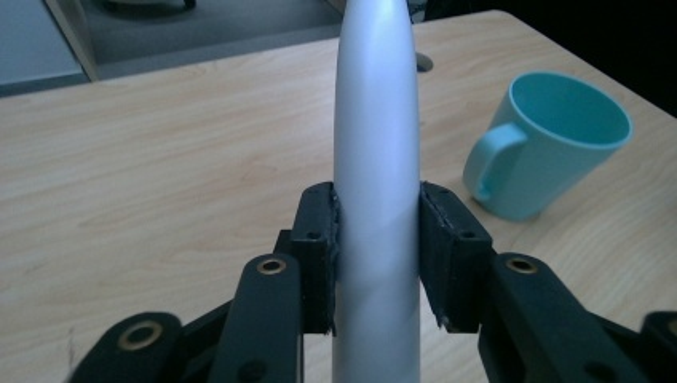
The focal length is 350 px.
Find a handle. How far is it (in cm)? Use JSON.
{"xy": [503, 139], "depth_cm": 23.4}
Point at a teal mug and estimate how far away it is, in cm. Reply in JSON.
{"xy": [534, 155], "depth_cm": 23.8}
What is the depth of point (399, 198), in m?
0.091
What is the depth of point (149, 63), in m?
1.378
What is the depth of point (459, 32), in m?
0.513
